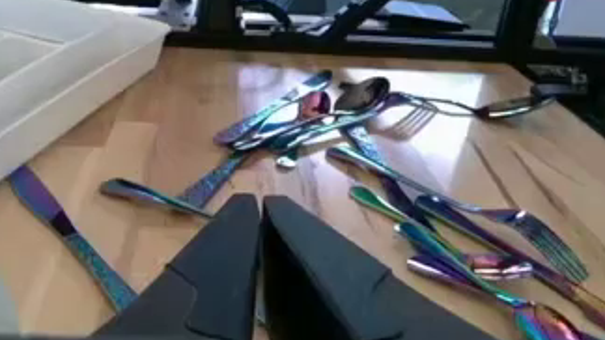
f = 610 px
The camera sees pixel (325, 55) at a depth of 75.7 cm.
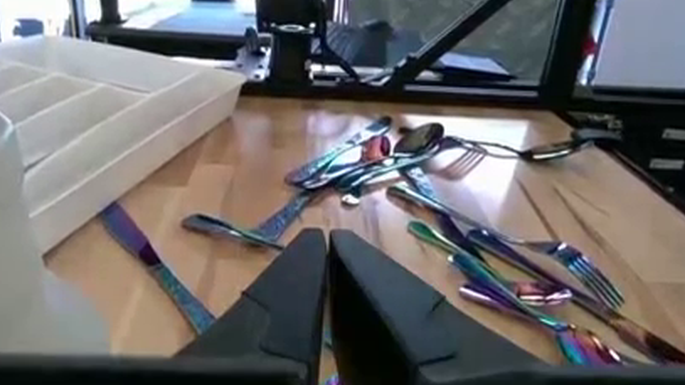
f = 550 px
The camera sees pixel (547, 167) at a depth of 61.6 cm.
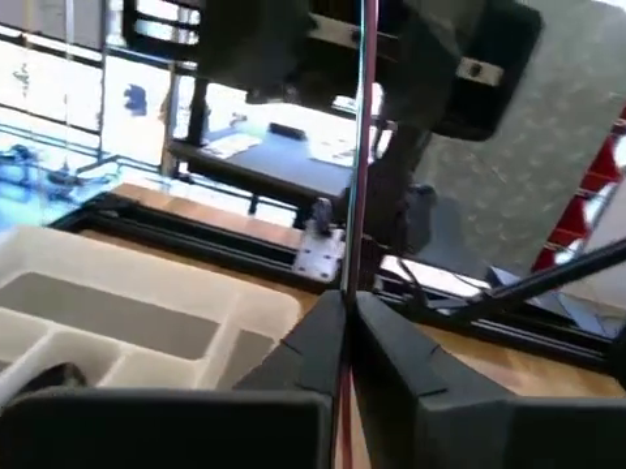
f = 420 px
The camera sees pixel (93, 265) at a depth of 43.5 cm.
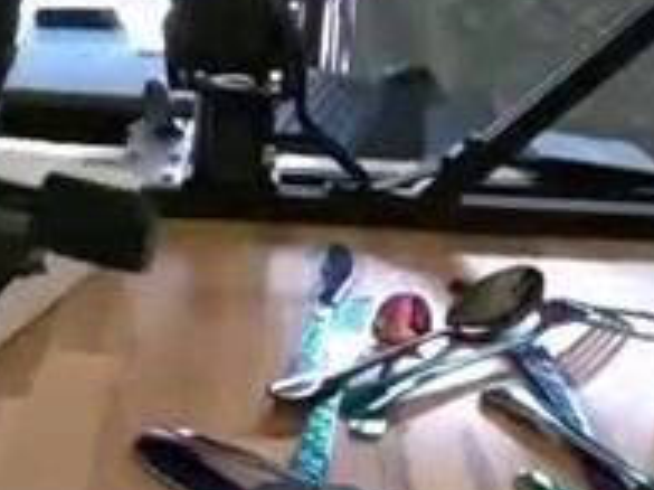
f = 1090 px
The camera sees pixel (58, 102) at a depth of 122.3 cm.
